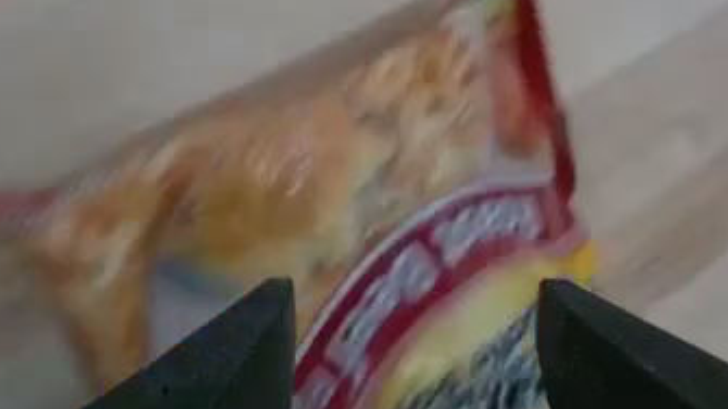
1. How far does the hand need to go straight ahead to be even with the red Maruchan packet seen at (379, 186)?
8.7 cm
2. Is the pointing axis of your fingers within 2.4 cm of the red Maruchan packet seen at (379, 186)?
yes
